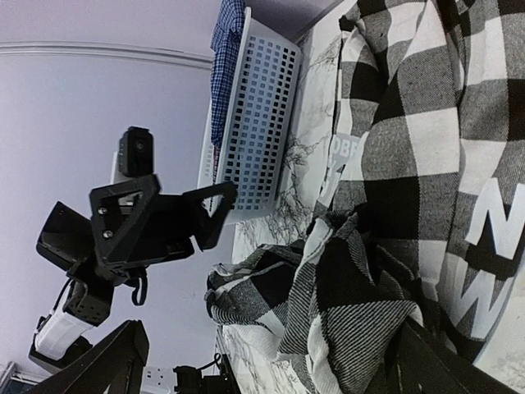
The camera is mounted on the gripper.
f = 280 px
(1) State whether the white basket at pixel (268, 61) appears left or right of the gripper.
Solution: Right.
(2) Gripper needs to face the fabric at pixel (230, 22). What's the shift across and up/down?
Solution: Left: 1 inch, then up: 6 inches.
(3) After going 30 inches forward, am I still short of the white basket at pixel (268, 61)? Return a boolean.
Solution: False
(4) how far do the fingers have to go forward to get to the fabric at pixel (230, 22)
Solution: About 15 inches.
(5) Estimate the vertical offset, in the tool frame, from the end-effector axis to the white basket at pixel (268, 61).
Solution: Up: 4 inches.
